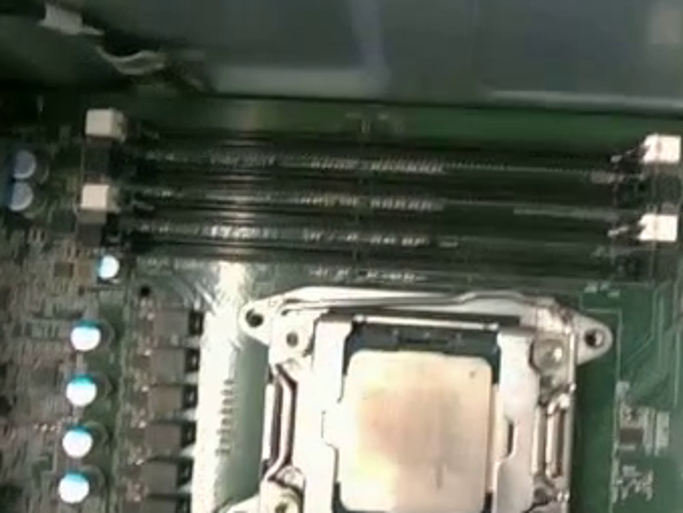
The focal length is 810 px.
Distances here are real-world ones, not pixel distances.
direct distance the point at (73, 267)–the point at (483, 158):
0.12 meters
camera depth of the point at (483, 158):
0.22 meters
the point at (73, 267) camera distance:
0.23 meters
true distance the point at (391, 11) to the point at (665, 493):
0.14 meters
